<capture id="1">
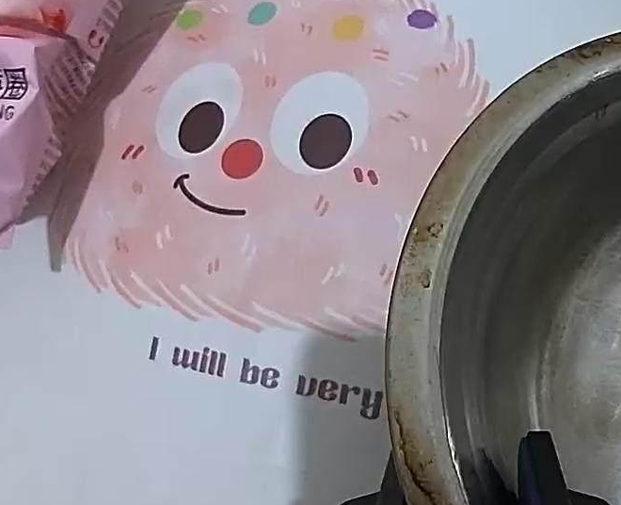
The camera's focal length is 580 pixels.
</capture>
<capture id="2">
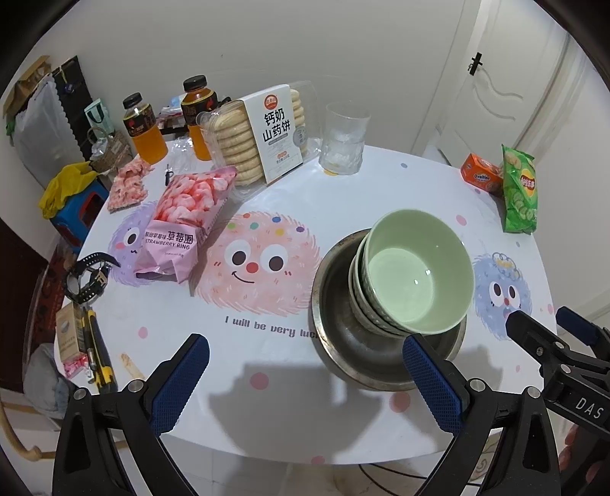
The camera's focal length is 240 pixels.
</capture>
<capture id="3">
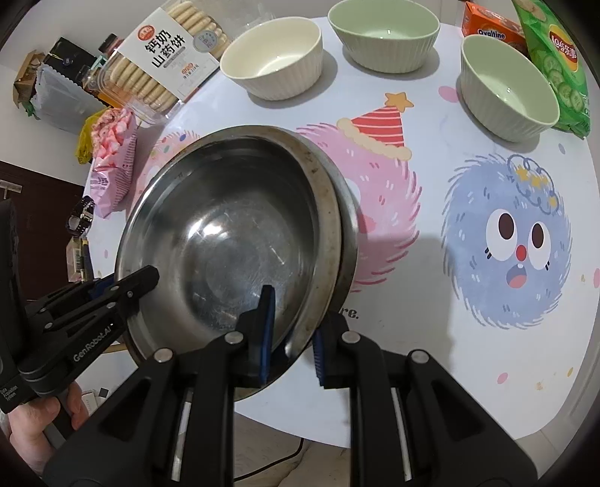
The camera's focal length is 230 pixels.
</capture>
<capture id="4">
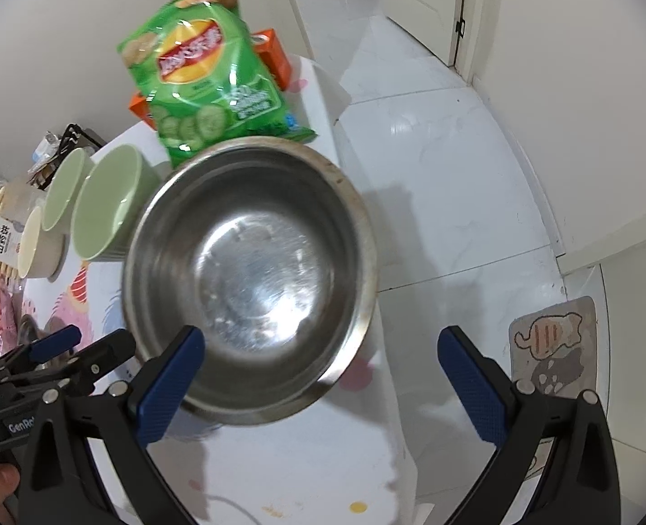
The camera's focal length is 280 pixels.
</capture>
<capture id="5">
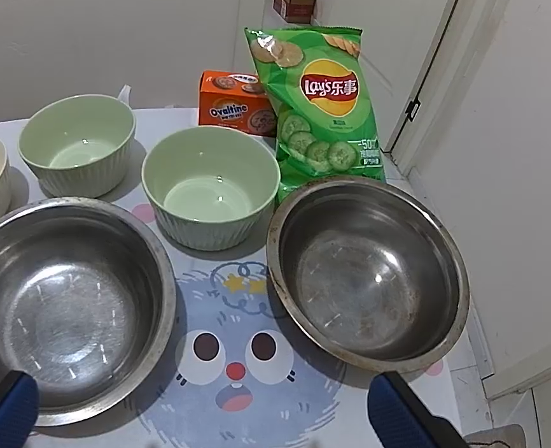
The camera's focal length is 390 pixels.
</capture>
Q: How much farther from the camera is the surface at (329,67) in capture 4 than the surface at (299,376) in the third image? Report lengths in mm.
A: 959 millimetres.
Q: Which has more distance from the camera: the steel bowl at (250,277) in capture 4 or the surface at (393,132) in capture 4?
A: The surface at (393,132) in capture 4.
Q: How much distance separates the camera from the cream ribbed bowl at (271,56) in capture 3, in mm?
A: 233 millimetres.
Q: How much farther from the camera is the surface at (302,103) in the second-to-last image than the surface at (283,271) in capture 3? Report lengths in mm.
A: 78 millimetres.
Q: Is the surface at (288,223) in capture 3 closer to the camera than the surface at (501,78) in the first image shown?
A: Yep.
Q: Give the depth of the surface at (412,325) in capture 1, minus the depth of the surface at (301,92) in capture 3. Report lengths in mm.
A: -110 millimetres.
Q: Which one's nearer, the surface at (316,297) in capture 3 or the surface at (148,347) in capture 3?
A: The surface at (316,297) in capture 3.
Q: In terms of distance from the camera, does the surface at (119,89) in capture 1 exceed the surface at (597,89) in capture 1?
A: Yep.
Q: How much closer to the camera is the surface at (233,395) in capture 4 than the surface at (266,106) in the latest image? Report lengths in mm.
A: 268 millimetres.
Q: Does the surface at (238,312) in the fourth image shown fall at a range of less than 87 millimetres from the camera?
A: Nope.
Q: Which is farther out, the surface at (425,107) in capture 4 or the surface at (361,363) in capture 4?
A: The surface at (425,107) in capture 4.
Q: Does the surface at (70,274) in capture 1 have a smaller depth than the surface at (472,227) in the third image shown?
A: Nope.
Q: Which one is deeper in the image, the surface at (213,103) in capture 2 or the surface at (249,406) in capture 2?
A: The surface at (213,103) in capture 2.
